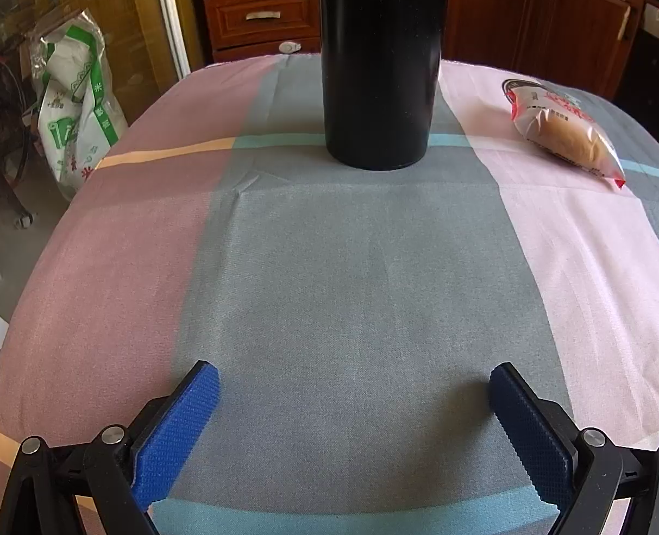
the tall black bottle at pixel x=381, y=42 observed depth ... 0.127 meters
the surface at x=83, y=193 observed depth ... 0.190 meters
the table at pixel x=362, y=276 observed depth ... 0.139 meters
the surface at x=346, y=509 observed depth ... 0.086 meters
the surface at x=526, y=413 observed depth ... 0.077 meters
